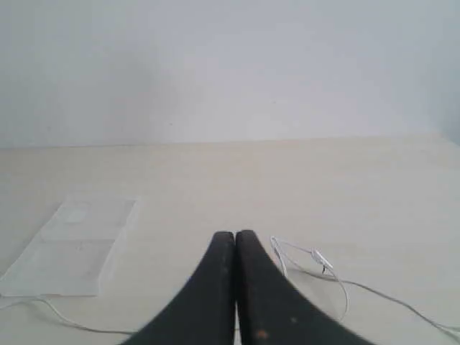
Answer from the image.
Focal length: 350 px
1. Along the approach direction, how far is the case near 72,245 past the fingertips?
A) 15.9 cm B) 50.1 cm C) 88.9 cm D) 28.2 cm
D
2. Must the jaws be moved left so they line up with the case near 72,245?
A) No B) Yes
B
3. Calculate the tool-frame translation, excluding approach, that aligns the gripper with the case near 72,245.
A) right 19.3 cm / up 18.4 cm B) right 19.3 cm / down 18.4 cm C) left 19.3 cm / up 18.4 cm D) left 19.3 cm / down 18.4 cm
D
